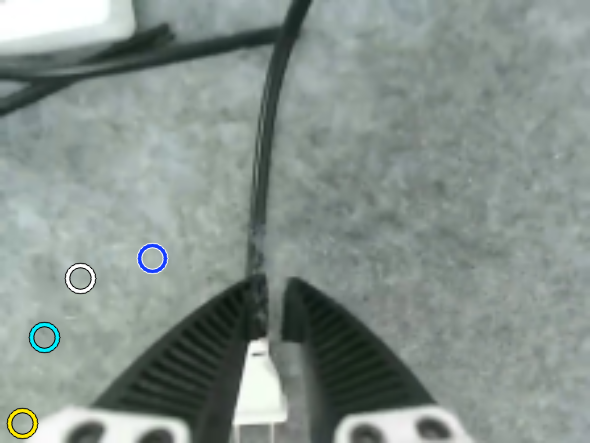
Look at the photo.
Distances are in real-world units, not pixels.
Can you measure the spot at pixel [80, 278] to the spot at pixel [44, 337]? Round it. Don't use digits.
three centimetres
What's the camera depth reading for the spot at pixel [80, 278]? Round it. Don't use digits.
fifteen centimetres
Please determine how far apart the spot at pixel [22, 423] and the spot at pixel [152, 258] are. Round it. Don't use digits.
eight centimetres
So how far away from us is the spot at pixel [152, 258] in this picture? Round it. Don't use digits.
fifteen centimetres
